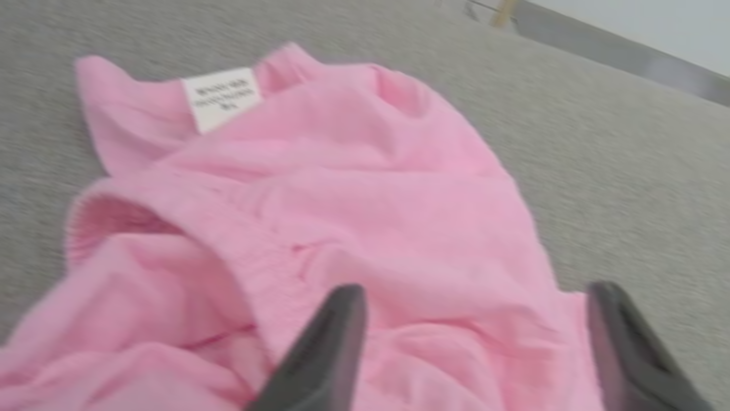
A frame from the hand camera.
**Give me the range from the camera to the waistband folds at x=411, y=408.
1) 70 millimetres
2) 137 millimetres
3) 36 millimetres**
2

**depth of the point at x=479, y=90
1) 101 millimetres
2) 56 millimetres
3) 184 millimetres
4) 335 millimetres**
4

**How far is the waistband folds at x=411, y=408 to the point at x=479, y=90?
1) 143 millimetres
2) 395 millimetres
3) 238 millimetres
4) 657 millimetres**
3

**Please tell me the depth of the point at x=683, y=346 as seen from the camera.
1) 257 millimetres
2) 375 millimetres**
1

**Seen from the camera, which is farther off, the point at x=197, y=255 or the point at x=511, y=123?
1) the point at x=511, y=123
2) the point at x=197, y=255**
1

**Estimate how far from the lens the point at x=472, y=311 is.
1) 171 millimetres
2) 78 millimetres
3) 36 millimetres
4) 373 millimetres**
1

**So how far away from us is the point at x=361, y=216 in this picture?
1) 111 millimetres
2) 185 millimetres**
2

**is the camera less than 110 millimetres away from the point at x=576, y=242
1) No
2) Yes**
1

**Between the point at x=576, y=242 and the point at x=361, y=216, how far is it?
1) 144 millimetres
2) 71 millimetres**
1

